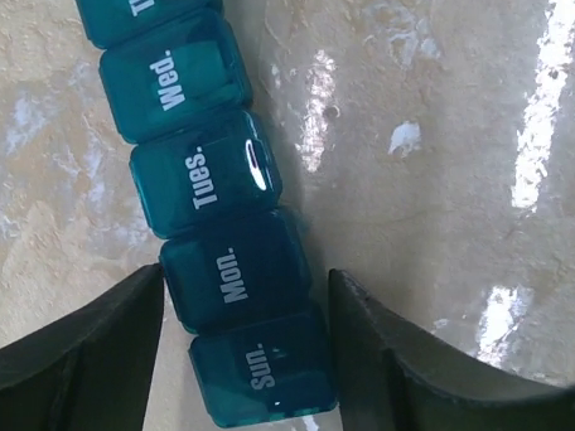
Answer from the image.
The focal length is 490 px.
For this image, determine the depth of the point at <455, 177>. (Unit: mm) A rough figure will do. -> Roughly 143 mm.
For this image, determine the depth of the point at <304, 202>. (Unit: mm) A rough figure will do. -> Roughly 153 mm.
For this image, determine the depth of the point at <409, 387>. (Unit: mm) A rough figure will do. -> Roughly 68 mm.
For this image, determine the depth of the point at <178, 424>. (Unit: mm) A rough figure will do. -> Roughly 172 mm.
For this image, determine the depth of the point at <256, 59>. (Unit: mm) A rough figure will do. -> Roughly 151 mm.
For this image, determine the depth of the point at <450, 339>. (Unit: mm) A rough figure will do. -> Roughly 149 mm.
How much distance separates the camera from the point at <14, 426> in mm? A rough figure will do. -> 62 mm from the camera.
